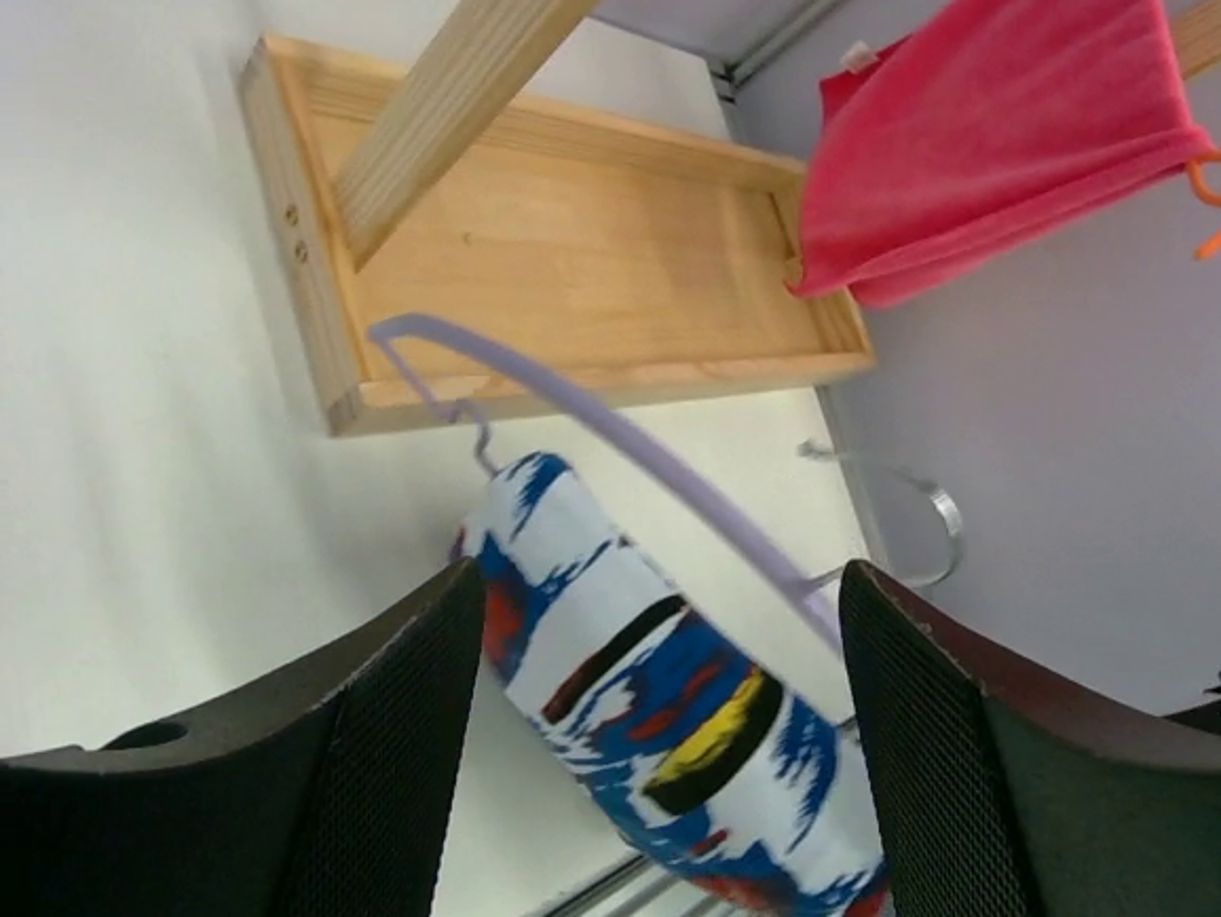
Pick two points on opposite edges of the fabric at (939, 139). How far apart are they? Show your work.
True span ≈ 30.3 cm
Opposite edges: (803, 204), (1170, 30)
Span in pixels = √((1170 - 803)² + (204 - 30)²) = 406 px
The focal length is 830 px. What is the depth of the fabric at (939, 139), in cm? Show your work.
Depth = focal length × true span / span in pixels = 830 × 30.3 / 406 = 61.9 cm
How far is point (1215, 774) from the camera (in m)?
0.048
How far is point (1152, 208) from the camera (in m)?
0.723
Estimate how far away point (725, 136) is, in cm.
89.0
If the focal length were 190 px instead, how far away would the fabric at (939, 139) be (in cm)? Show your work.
Depth = focal length × true span / span in pixels = 190 × 30.3 / 406 = 14.2 cm
